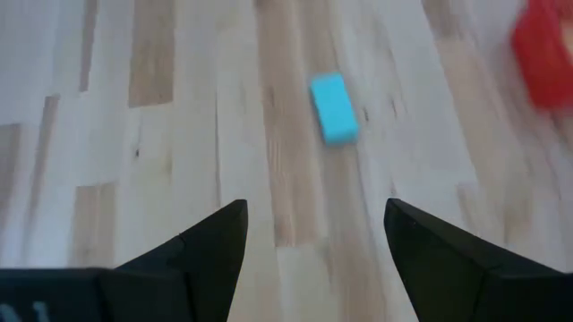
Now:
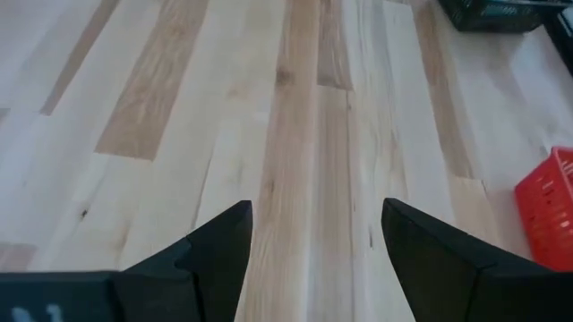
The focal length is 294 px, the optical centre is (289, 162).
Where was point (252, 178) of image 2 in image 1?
[255, 92]
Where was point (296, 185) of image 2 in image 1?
[293, 87]
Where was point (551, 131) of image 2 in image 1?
out of view
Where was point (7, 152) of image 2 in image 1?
[71, 126]
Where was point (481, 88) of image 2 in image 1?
out of view
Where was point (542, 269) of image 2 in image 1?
on the gripper
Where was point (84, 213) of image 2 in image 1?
[137, 152]
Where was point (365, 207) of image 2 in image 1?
[358, 89]
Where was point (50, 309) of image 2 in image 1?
on the gripper
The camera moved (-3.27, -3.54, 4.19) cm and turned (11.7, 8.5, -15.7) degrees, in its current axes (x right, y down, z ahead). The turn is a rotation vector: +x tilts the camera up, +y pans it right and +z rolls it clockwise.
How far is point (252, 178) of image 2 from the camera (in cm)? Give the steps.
Match in image 1: (255, 92)
Lens distortion: small
With the camera's turn undone = (255, 92) rotated by (-11.7, -8.5, 15.7) degrees = (224, 139)
Shift in y = 139 - 178 = -39 px
Pixels from centre = 139 - 162 = -23 px
Depth = (focal length × move down - pixels from centre × move ahead) / shift = (294 × (-3.54) - (-23) × 4.19) / (-39) = (-1040.76 - (-96.37)) / (-39) = -944.39 / (-39) = 24.2 cm
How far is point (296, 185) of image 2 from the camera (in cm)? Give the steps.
Match in image 1: (293, 87)
Lens distortion: small
With the camera's turn undone = (293, 87) rotated by (-11.7, -8.5, 15.7) degrees = (262, 146)
Shift in y = 146 - 185 = -39 px
Pixels from centre = 146 - 162 = -16 px
Depth = (focal length × move down - pixels from centre × move ahead) / shift = (294 × (-3.54) - (-16) × 4.19) / (-39) = (-1040.76 - (-67.04)) / (-39) = -973.72 / (-39) = 25.0 cm
